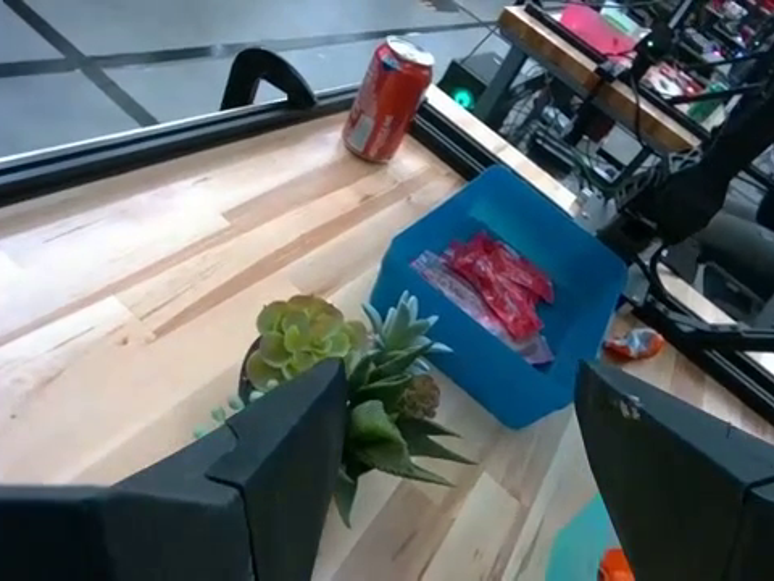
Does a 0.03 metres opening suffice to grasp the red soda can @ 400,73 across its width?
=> No
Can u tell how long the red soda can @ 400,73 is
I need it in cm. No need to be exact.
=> My estimate is 13 centimetres.
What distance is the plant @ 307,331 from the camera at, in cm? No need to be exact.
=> It's 29 centimetres away.
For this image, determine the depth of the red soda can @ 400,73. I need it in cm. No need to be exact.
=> It's 52 centimetres away.
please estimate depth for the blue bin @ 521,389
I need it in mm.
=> The blue bin @ 521,389 sits about 398 millimetres away.
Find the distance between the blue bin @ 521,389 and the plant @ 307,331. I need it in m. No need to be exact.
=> Just about 0.18 metres.
